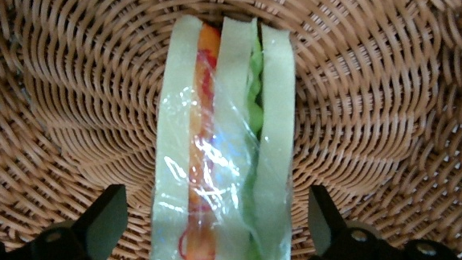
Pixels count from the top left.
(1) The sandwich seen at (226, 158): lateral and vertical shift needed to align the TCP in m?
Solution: Move the gripper 0.006 m right and 0.038 m up.
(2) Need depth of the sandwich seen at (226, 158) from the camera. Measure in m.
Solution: It's 0.108 m away.
